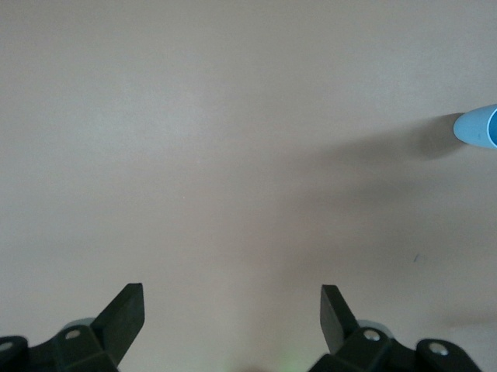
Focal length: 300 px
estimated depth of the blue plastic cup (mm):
505
